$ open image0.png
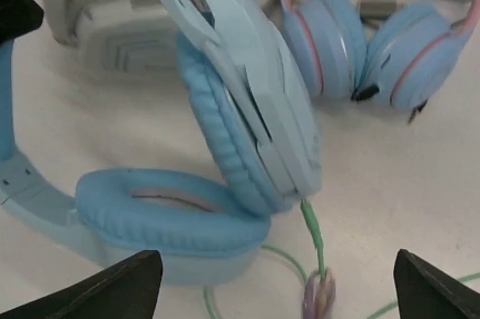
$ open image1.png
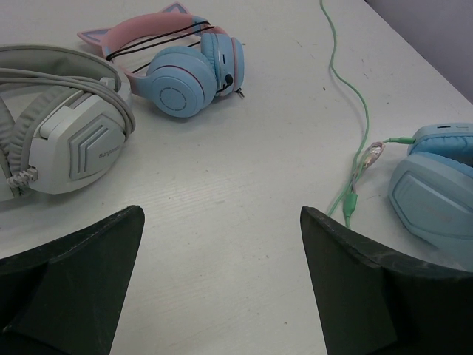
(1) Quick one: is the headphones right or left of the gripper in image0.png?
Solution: right
